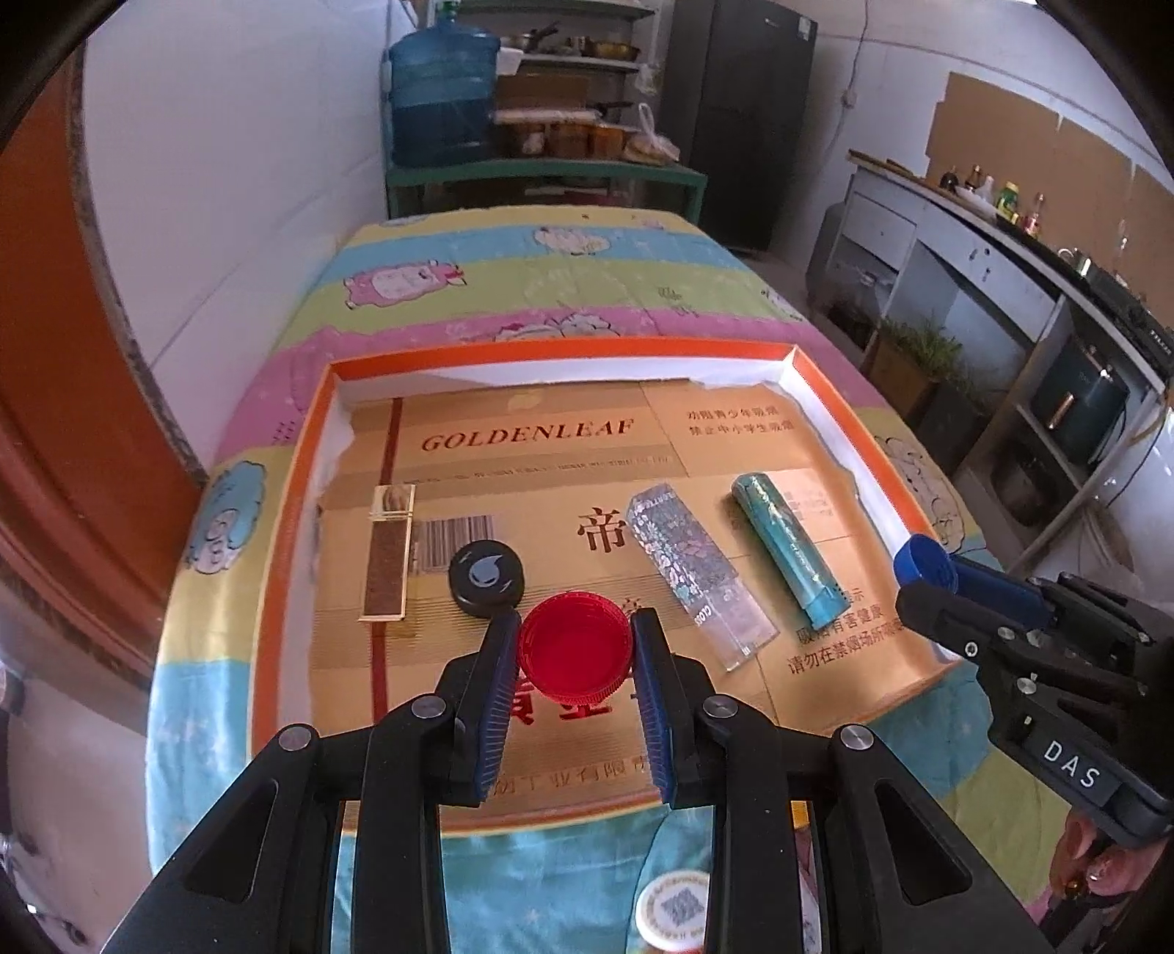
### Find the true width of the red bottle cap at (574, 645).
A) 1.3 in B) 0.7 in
A)

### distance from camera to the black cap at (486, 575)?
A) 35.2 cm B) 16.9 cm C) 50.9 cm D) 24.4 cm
B)

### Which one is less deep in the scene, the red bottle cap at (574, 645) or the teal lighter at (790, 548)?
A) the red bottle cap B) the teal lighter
A)

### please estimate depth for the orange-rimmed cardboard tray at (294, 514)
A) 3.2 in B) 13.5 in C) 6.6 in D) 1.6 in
C)

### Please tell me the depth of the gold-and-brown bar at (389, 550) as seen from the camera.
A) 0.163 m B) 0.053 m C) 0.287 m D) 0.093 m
A)

